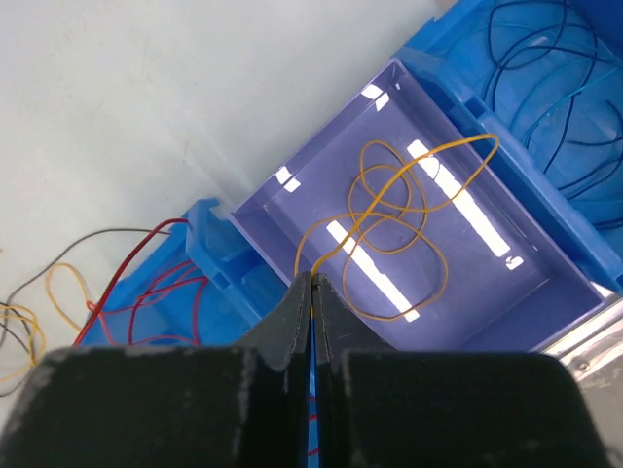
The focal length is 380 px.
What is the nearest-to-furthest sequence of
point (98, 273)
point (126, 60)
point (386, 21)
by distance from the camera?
point (386, 21)
point (126, 60)
point (98, 273)

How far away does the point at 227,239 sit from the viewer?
0.307 m

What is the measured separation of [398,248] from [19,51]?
42.1 cm

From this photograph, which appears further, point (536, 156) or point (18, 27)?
point (18, 27)

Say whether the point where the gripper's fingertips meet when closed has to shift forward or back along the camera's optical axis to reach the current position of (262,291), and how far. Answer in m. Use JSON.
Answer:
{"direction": "forward", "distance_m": 0.133}

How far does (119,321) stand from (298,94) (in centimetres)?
26.0

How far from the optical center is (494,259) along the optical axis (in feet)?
1.092

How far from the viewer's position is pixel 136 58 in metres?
0.360

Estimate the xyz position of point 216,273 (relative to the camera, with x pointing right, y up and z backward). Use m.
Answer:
(-0.067, -0.025, -0.259)

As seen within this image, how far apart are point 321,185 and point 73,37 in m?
0.284

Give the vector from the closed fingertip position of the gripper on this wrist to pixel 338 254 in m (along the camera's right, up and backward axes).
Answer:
(0.022, 0.000, -0.204)

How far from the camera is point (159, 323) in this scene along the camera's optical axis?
376 mm

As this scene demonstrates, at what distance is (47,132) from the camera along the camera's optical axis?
15.20 inches

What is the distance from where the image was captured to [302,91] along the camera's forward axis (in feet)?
1.118

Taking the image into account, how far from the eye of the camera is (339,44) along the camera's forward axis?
12.99 inches

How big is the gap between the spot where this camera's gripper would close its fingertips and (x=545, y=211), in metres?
0.168

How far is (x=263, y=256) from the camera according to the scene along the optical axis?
28.9cm

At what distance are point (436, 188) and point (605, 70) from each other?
0.511 feet

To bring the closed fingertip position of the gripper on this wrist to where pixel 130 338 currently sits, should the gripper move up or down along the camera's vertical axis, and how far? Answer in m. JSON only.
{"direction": "down", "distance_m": 0.074}

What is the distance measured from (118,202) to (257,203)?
0.163 m

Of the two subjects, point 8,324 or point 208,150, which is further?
point 8,324

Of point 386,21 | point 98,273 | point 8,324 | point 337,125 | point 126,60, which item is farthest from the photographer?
point 8,324

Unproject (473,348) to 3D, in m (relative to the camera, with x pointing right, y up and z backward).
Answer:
(0.139, -0.098, -0.333)

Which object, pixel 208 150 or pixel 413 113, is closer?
pixel 413 113

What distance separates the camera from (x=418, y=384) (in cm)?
3.2

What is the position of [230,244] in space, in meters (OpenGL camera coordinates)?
(-0.068, -0.006, -0.303)

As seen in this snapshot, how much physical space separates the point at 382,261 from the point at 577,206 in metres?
0.170
